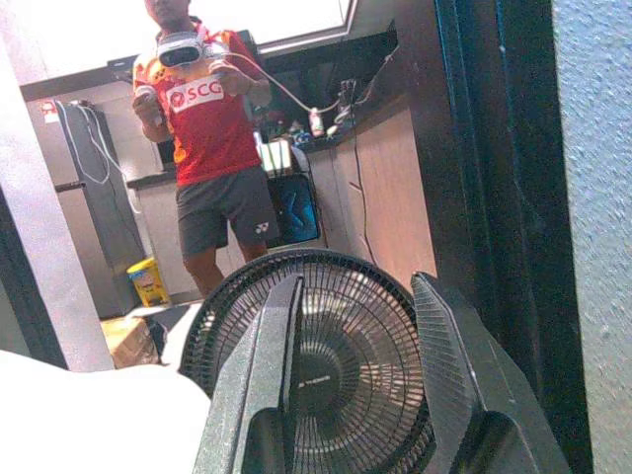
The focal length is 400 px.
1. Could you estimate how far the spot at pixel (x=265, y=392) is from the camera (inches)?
2.7 inches.
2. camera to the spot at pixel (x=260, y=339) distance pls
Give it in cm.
8.1 centimeters.
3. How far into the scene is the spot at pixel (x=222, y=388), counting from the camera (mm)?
74 millimeters.
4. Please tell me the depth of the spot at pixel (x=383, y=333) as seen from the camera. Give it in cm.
50.2 centimeters.
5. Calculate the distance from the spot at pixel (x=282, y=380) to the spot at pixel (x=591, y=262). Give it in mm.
209 millimeters.
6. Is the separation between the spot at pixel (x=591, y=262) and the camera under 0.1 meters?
No.
